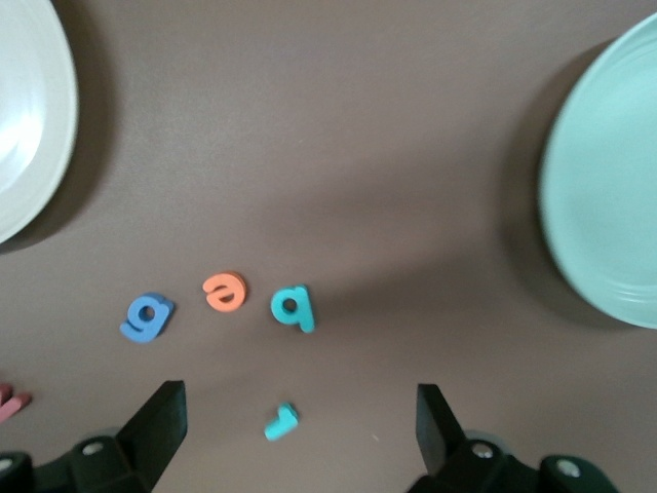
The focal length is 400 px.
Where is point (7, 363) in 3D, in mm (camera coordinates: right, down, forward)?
(-218, 78, 266)

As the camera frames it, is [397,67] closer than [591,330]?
Yes

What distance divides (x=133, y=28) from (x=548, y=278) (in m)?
0.308

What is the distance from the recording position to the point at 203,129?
0.797 ft

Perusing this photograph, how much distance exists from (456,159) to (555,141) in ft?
0.187

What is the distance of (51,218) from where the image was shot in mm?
248

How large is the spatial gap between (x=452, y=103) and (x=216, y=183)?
156mm

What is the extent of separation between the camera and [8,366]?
0.266 meters

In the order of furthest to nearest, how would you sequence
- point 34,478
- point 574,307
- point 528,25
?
point 574,307 > point 528,25 > point 34,478

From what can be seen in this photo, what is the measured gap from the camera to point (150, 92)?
23.7 cm

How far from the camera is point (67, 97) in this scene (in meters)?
0.212

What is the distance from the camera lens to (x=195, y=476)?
0.959 feet

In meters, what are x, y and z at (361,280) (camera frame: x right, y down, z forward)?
(0.021, 0.022, 0.268)

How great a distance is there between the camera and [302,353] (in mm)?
277

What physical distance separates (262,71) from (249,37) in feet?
0.066

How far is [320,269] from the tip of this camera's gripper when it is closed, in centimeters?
11.1

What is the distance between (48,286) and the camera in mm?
257

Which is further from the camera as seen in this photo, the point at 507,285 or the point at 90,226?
the point at 507,285

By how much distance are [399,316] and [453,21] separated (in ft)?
0.623

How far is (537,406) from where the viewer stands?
29.5 centimetres

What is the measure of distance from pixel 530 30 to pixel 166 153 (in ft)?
0.772

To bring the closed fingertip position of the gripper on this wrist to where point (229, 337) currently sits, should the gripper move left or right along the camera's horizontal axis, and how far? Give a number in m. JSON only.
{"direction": "left", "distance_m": 0.059}

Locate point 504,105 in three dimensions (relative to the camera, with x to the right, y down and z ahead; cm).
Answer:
(10.9, -9.0, 24.8)

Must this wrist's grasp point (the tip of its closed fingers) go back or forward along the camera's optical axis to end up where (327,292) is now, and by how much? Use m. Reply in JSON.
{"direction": "forward", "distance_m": 0.105}

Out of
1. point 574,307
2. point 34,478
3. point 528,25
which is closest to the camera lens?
point 34,478

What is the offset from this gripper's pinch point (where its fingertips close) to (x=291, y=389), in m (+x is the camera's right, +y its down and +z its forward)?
(-0.018, 0.041, 0.118)
